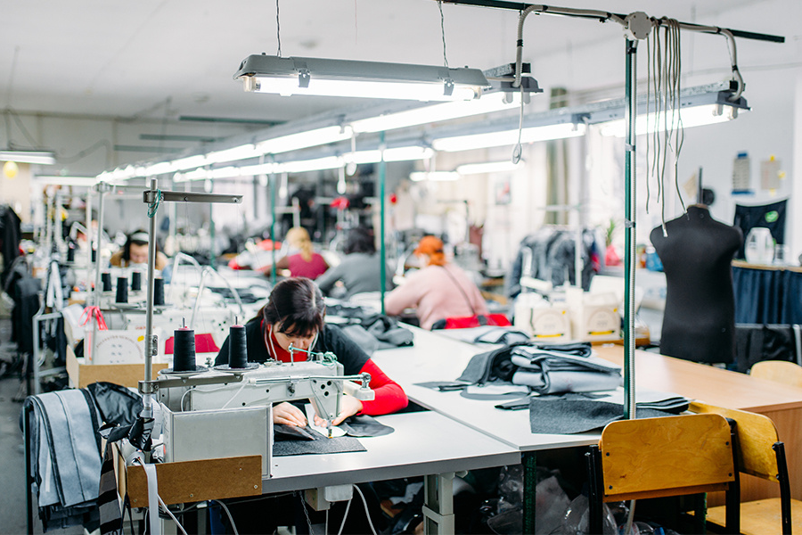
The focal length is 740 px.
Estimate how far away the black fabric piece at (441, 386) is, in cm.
281.8
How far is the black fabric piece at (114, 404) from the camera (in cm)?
237.1
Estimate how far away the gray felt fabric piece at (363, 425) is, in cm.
224.2
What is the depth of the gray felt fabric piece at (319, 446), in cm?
202.1
